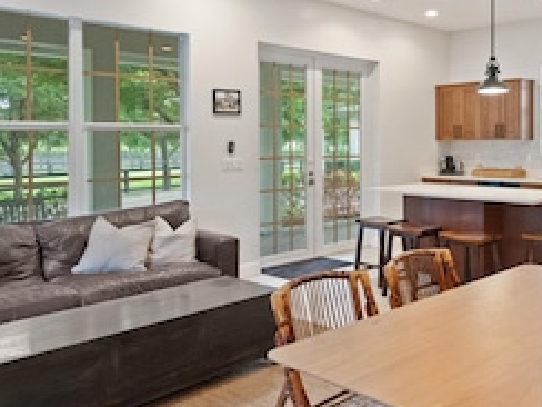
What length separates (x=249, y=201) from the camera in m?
5.89

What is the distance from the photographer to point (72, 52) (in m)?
5.06

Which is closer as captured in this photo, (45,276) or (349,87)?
(45,276)

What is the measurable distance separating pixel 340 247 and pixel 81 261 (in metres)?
3.16

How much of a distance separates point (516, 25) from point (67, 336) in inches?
237

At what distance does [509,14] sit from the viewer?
6346mm

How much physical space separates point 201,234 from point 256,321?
1.41 meters

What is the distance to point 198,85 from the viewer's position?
5.49 metres

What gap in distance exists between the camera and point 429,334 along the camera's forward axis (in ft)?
5.86

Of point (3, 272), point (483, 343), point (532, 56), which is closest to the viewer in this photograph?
point (483, 343)

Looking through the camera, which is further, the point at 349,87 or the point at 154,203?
the point at 349,87

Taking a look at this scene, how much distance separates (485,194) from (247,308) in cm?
208

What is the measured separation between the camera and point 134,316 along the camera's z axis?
3.36 metres

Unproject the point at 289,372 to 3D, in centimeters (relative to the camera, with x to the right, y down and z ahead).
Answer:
(7, 48, 181)

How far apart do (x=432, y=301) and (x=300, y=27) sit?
4.54 meters

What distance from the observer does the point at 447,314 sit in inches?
77.4

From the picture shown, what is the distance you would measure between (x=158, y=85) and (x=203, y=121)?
18.3 inches

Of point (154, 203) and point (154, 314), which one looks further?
point (154, 203)

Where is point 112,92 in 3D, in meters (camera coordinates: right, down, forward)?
(-1.21, -0.93, 5.28)

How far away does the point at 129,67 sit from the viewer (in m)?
5.34

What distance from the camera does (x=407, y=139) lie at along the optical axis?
7.28m

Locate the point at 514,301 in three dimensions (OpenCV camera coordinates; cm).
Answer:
(89, 36, 208)

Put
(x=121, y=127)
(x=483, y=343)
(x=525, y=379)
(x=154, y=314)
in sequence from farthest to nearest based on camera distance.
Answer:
(x=121, y=127) → (x=154, y=314) → (x=483, y=343) → (x=525, y=379)
